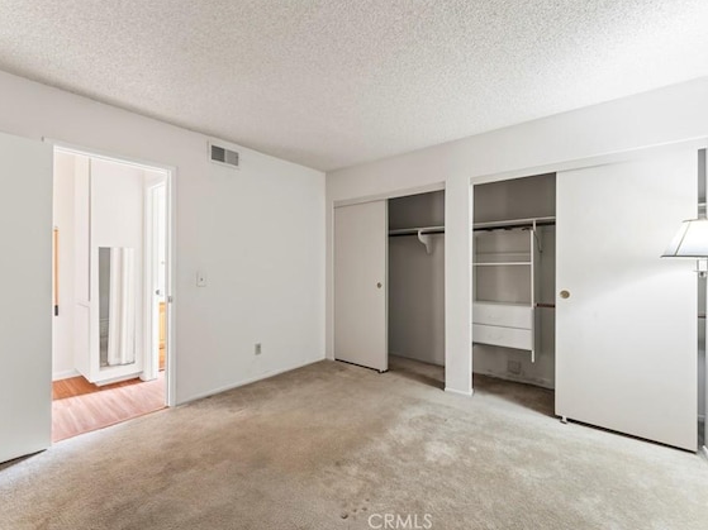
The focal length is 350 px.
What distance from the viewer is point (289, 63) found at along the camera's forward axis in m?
2.10

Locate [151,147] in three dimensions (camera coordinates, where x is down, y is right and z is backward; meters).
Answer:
(-1.00, -1.72, -2.90)

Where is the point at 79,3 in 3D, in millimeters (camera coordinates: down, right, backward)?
(-1220, -1282, -1581)

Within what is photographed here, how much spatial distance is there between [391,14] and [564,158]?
6.27 ft

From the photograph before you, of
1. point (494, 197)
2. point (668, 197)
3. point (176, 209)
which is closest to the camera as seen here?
point (668, 197)

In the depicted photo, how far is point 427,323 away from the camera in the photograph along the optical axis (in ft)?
15.2

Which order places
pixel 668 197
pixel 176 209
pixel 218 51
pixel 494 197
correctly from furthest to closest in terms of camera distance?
pixel 494 197 → pixel 176 209 → pixel 668 197 → pixel 218 51

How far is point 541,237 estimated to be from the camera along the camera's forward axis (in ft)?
12.2

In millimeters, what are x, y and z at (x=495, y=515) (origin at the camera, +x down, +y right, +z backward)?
(1245, 700, -1769)

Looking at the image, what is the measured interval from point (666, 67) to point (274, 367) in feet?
13.4

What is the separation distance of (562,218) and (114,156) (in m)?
3.60

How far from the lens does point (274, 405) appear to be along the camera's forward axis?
308 cm

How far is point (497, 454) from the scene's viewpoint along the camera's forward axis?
233 centimetres

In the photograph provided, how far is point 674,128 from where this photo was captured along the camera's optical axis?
7.99ft

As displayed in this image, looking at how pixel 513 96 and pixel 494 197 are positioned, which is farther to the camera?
pixel 494 197

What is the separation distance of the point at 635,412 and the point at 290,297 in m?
3.28

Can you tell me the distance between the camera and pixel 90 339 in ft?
12.1

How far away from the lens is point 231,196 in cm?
351

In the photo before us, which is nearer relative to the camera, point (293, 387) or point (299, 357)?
point (293, 387)

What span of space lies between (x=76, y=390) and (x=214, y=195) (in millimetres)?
2446

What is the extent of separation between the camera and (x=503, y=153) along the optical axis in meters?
3.14

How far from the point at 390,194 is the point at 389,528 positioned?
3.11 meters

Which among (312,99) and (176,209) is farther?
(176,209)
